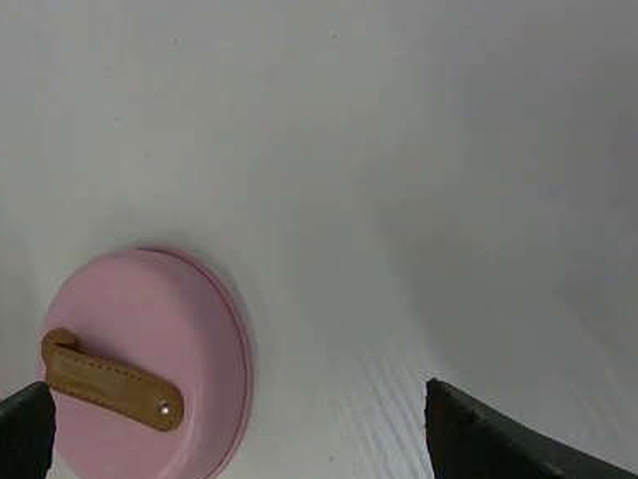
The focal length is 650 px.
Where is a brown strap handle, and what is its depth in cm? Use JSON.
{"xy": [116, 387], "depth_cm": 25.3}
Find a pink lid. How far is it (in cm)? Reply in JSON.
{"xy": [145, 310], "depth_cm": 25.2}
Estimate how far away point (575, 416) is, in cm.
18.7
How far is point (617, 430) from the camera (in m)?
0.181
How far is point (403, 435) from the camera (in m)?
0.217
